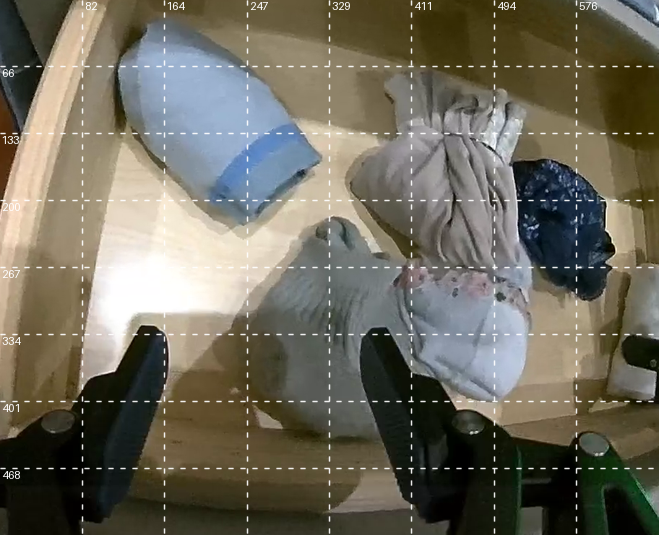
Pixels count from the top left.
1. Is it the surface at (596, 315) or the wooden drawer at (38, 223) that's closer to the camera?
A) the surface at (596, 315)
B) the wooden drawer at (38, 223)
B
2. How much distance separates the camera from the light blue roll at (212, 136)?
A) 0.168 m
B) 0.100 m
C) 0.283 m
A
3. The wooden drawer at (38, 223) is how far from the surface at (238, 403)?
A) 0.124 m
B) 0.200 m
A
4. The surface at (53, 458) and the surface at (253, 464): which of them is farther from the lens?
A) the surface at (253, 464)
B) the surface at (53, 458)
A
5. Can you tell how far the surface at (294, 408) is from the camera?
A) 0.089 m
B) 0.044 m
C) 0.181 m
C
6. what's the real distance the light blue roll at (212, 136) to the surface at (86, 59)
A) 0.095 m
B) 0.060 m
B
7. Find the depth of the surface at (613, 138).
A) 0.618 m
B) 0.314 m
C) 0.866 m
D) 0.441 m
B
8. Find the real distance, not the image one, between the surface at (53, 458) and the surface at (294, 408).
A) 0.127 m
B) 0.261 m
A
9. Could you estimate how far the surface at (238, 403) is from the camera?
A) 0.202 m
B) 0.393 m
A
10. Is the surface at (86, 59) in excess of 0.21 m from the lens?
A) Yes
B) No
B
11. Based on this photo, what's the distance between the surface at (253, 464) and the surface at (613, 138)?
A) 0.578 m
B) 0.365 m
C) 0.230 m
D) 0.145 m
B
